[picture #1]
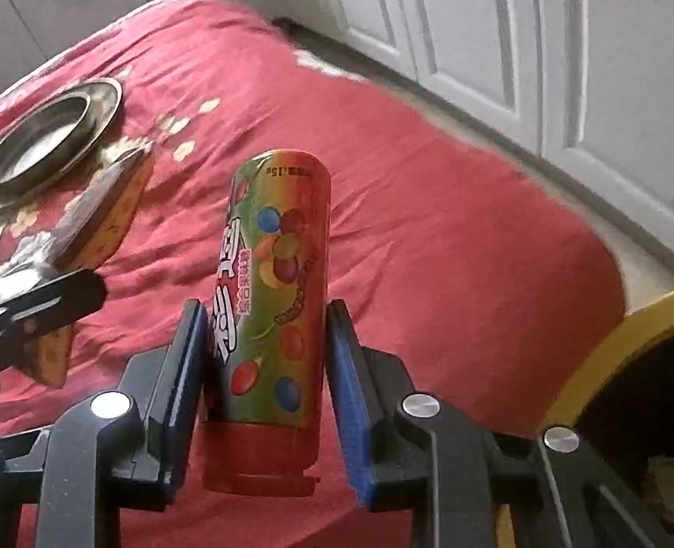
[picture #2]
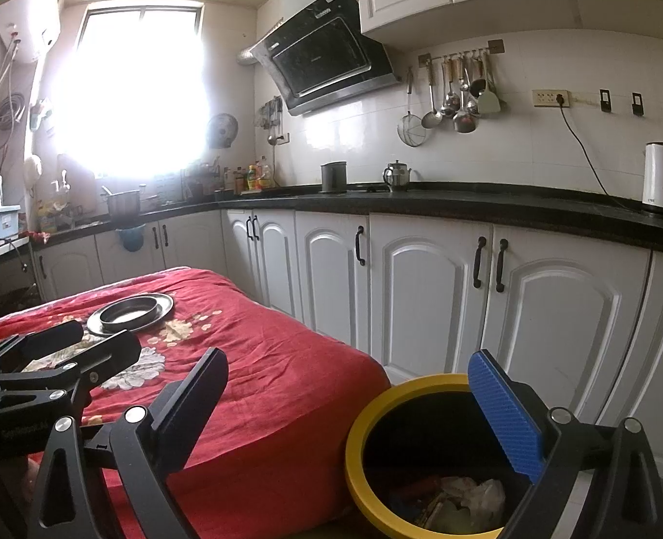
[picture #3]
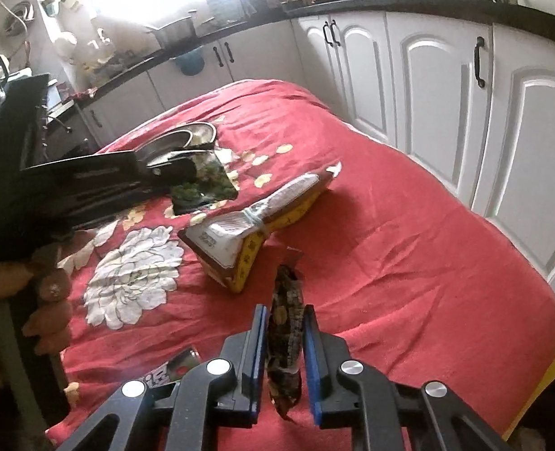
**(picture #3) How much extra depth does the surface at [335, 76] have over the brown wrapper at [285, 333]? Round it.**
roughly 109 centimetres

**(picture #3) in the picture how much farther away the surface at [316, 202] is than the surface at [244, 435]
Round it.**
roughly 11 centimetres

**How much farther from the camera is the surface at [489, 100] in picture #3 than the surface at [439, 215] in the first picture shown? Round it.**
22 centimetres

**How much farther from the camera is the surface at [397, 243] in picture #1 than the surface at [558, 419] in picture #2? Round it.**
17 centimetres

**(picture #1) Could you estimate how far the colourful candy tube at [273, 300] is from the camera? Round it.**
roughly 11 centimetres

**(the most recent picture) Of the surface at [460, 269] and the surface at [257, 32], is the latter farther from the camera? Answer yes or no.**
yes

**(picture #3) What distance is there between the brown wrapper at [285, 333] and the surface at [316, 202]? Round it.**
roughly 13 centimetres

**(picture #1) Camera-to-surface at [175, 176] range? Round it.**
roughly 31 centimetres

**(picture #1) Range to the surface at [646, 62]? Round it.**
roughly 51 centimetres

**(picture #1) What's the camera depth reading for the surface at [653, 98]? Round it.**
roughly 54 centimetres

